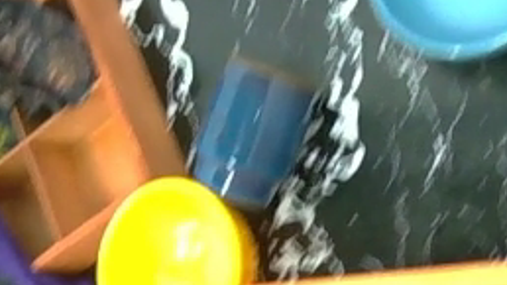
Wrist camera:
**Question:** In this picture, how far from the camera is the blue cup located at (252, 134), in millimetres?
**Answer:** 457

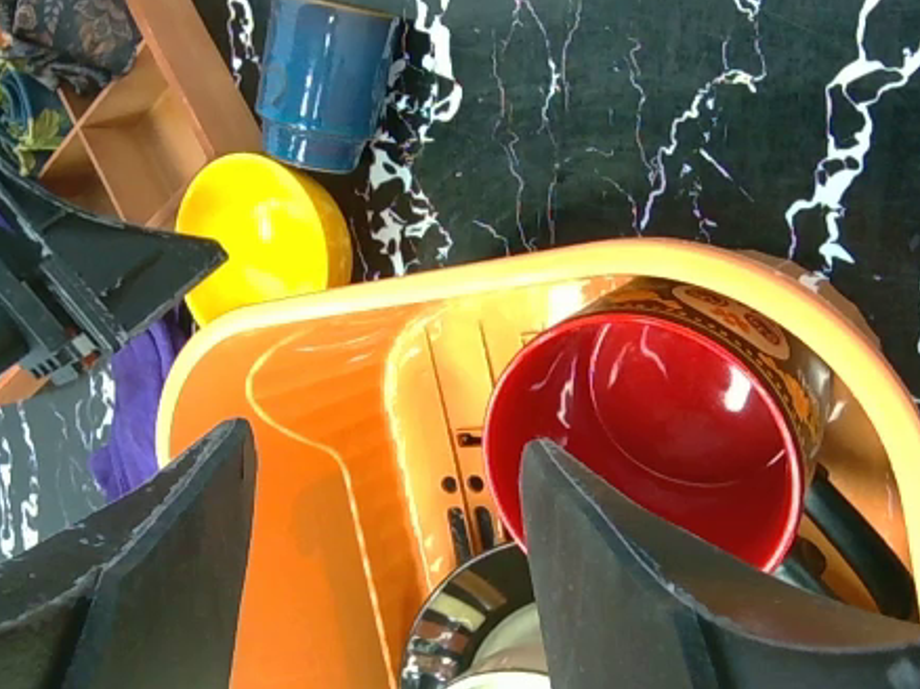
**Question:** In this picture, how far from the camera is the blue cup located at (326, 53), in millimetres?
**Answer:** 391

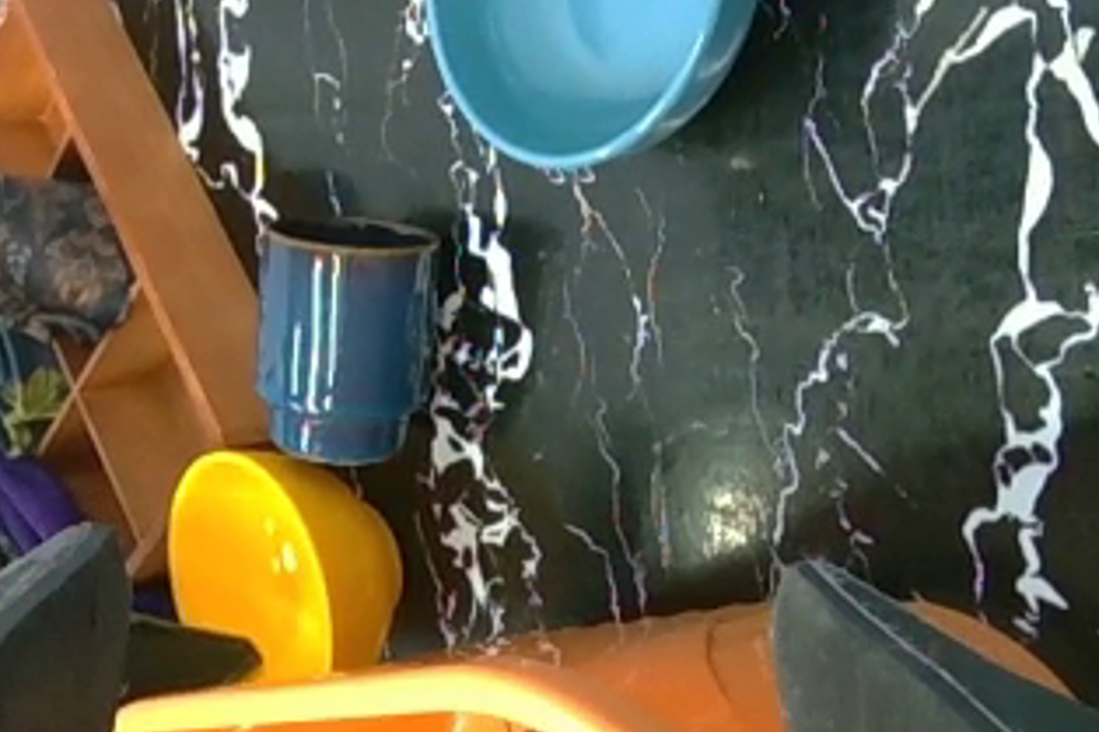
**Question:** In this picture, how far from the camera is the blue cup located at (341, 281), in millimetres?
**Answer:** 471

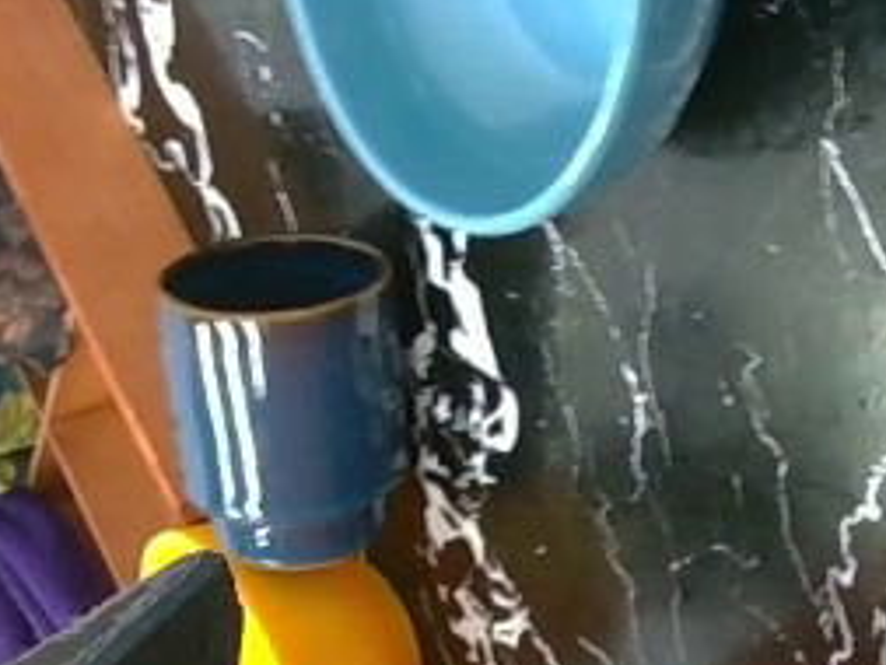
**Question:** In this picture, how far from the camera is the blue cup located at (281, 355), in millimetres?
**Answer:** 352

